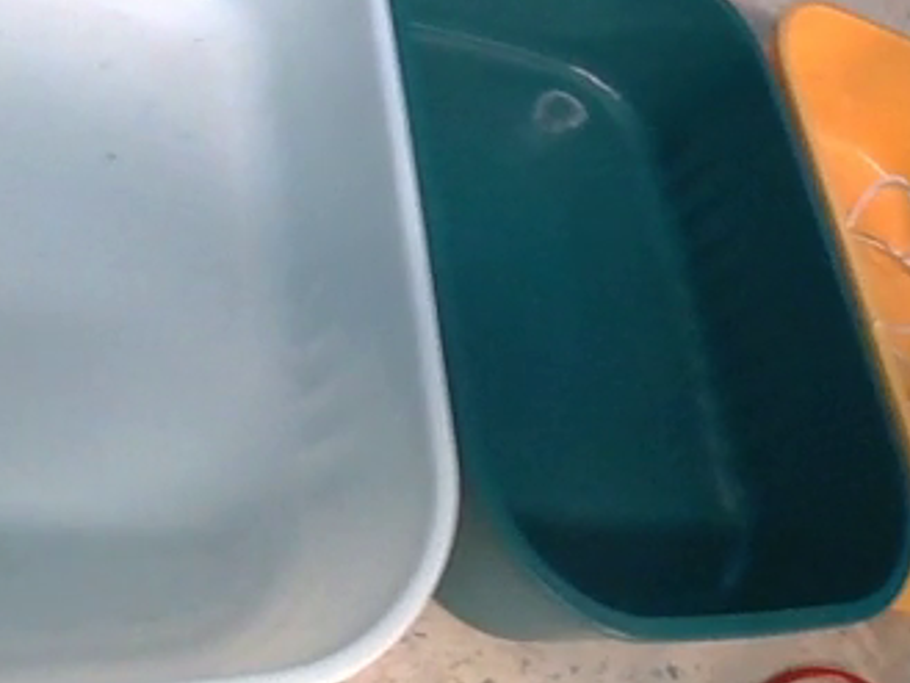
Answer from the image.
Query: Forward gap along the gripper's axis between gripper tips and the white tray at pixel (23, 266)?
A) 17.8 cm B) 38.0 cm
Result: A
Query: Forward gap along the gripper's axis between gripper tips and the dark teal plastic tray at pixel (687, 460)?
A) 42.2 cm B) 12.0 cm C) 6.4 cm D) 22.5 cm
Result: D
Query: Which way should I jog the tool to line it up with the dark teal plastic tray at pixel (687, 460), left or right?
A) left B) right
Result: B
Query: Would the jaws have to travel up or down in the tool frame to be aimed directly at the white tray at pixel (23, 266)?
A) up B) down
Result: B
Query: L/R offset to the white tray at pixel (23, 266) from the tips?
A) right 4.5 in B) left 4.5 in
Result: B
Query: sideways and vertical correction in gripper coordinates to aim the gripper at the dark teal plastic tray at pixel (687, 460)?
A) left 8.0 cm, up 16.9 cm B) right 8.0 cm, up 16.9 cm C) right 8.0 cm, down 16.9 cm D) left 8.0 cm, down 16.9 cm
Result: C
